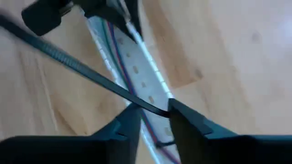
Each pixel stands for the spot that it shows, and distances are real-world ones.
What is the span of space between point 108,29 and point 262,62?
21.9 centimetres

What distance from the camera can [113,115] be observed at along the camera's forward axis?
0.22 m

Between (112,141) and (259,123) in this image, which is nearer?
(112,141)

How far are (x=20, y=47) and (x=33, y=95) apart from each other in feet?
0.28

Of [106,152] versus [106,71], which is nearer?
[106,152]

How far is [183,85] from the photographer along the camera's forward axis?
209 mm

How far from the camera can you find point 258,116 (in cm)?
19.8

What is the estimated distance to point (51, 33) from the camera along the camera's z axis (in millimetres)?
238

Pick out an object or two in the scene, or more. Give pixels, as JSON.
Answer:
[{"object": "duct", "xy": [136, 72]}, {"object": "black zip tie", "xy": [78, 66]}]

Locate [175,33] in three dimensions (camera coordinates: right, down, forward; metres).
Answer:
(0.043, -0.069, 0.215)

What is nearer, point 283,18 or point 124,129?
point 124,129

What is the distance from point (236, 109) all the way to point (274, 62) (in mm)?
83

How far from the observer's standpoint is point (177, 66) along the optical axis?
212 millimetres

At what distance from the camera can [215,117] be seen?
7.99 inches

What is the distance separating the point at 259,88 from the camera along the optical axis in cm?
19.9

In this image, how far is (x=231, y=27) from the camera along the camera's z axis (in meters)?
0.21

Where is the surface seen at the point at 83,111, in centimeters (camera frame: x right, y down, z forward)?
(-9.4, 4.7, 22.1)

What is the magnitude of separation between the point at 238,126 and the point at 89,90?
0.22 m
